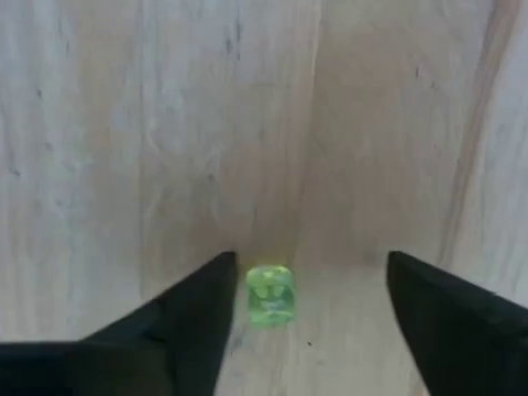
Any idea how wide the tiny yellow-green cube seen at x=272, y=296 is (inches)? Just the number. Answer: 0.6
